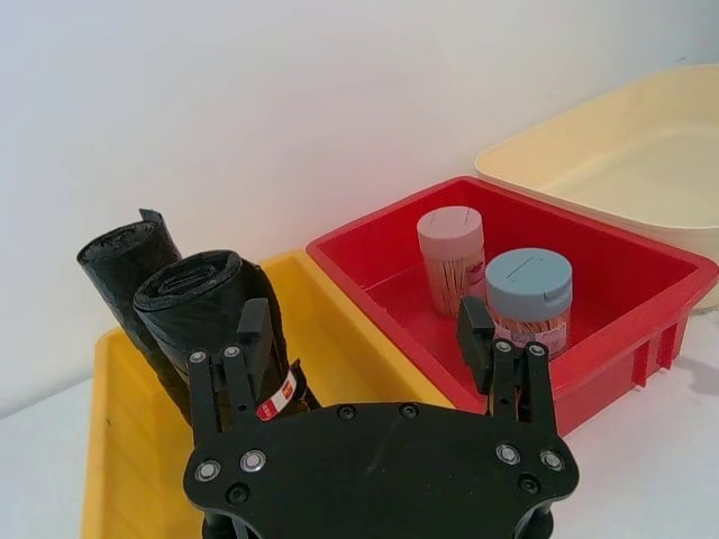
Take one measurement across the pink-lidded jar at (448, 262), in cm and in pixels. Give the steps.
True size ≈ 4.5 cm
Edge pixels: (425, 266), (484, 257)
Size in pixels = √((484 − 425)² + (266 − 257)²) = 60 px
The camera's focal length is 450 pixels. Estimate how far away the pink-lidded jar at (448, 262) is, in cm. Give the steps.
Depth = focal length × true size ÷ size in pixels = 450 × 4.5 ÷ 60 = 33.8 cm
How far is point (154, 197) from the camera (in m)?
0.39
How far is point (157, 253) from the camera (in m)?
0.24
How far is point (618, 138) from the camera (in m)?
0.54
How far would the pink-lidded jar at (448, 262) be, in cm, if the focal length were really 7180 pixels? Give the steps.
Depth = focal length × true size ÷ size in pixels = 7180 × 4.5 ÷ 60 = 538.5 cm
